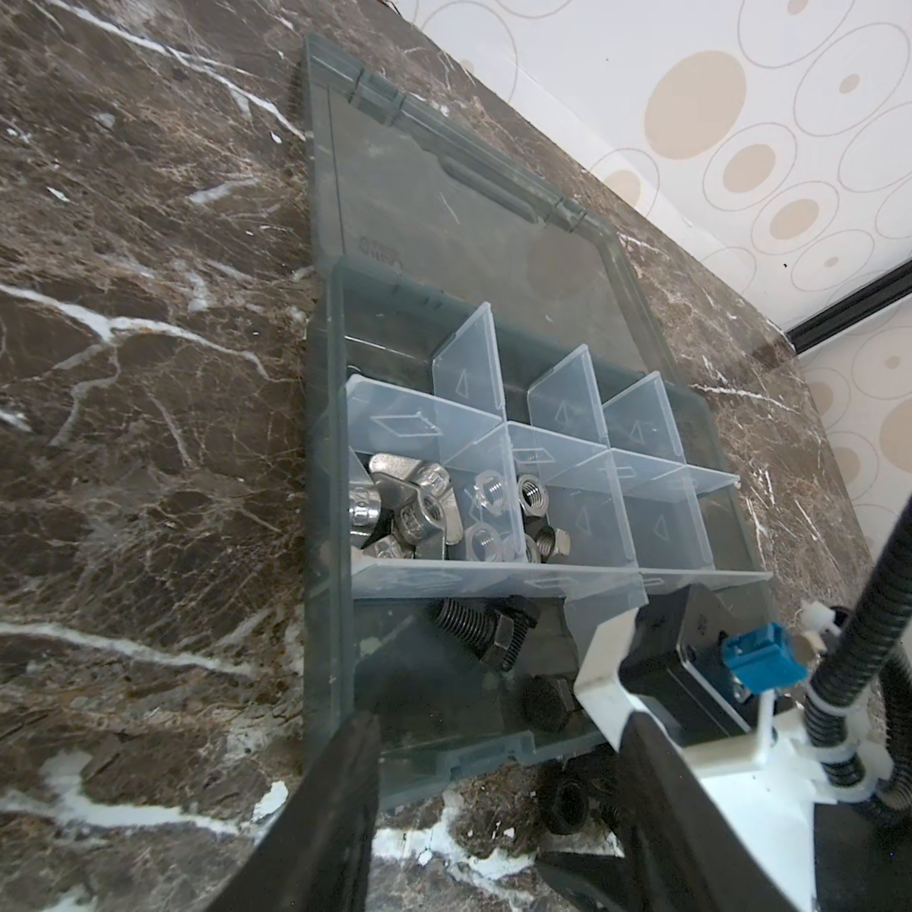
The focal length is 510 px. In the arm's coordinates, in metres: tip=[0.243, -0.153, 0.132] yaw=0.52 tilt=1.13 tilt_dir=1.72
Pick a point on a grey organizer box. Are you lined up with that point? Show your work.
Grey organizer box: at (489, 356)
Where the gripper would land, going straight down: (271, 768)
Offset right in the picture ≈ 0.050 m
Offset up in the picture ≈ 0.160 m
Picture right, in the arm's axes = (cos(yaw), sin(yaw)) = (cos(0.52), sin(0.52)) = (0.868, 0.497)
Picture up, in the arm's axes = (-sin(yaw), cos(yaw)) = (-0.497, 0.868)
Move = offset right × picture right + offset up × picture up = 0.050 × (0.868, 0.497) + 0.160 × (-0.497, 0.868) = (-0.036, 0.164) m
New position = tip + move = (0.243, -0.153) + (-0.036, 0.164) = (0.207, 0.011) m
Distance to move = √((-0.036)² + 0.164²) = 0.168 m
Lined up (within 0.02 m)? 0.168 ≥ 0.02, so no
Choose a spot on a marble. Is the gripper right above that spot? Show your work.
Marble: at (43, 277)
Where the gripper would land, going straight down: (271, 768)
Offset right in the picture ≈ -0.116 m
Offset up in the picture ≈ 0.149 m
Picture right, in the arm's axes = (cos(yaw), sin(yaw)) = (cos(0.52), sin(0.52)) = (0.868, 0.497)
Picture up, in the arm's axes = (-sin(yaw), cos(yaw)) = (-0.497, 0.868)
Move = offset right × picture right + offset up × picture up = -0.116 × (0.868, 0.497) + 0.149 × (-0.497, 0.868) = (-0.175, 0.072) m
New position = tip + move = (0.243, -0.153) + (-0.175, 0.072) = (0.068, -0.081) m
Distance to move = √((-0.175)² + 0.072²) = 0.189 m
Lined up (within 0.02 m)? 0.189 ≥ 0.02, so no
